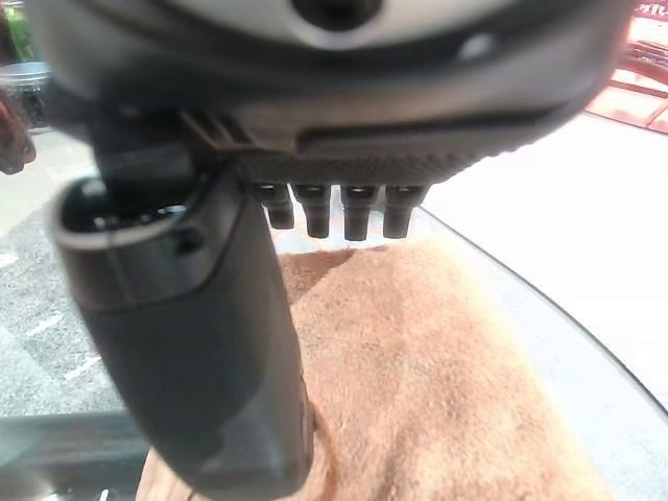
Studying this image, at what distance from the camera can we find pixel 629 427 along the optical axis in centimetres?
15.8

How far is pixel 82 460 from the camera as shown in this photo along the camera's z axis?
0.14 metres

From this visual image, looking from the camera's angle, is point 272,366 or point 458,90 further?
point 272,366

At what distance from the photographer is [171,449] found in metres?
0.07

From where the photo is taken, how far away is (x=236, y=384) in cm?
6.5

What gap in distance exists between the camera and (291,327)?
0.08 metres

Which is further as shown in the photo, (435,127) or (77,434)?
(77,434)

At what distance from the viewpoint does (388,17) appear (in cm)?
4.0

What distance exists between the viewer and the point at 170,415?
66 mm

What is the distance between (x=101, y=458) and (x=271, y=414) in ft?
0.41

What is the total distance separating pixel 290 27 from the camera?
4.1 cm

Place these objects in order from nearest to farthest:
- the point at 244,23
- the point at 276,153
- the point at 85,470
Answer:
the point at 244,23 < the point at 276,153 < the point at 85,470

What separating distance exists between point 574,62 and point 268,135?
0.156 ft

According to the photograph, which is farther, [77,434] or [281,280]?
[77,434]

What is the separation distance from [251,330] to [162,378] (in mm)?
19

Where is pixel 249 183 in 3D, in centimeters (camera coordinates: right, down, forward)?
(-1.7, -1.6, 6.4)

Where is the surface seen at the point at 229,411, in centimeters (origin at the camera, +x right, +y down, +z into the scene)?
(-2.2, 3.2, 6.8)

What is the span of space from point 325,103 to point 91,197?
42mm

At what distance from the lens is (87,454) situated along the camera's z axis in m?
0.14

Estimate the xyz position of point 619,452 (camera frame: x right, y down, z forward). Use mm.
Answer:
(137, 92, 149)

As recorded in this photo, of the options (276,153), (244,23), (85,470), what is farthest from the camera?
(85,470)

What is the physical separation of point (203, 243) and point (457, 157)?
0.05 metres
